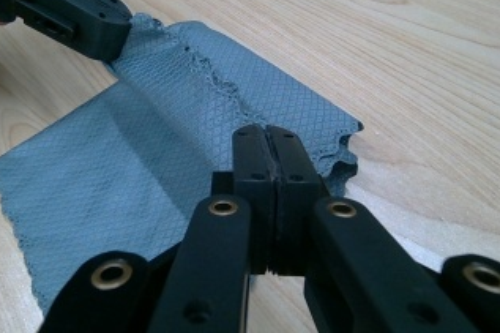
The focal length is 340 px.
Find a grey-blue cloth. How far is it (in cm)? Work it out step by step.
Location: (101, 185)
Endpoints: (1, 199), (295, 80)
Size in the image = sqrt((295 - 1)^2 + (199 - 80)^2) = 317 px
Real size ≈ 14.4 cm
Depth = focal length * real size / size in the image = 340 * 14.4 / 317 = 15.4 cm
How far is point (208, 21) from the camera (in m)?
0.22
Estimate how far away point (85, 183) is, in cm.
15.5
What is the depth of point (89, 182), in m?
0.15
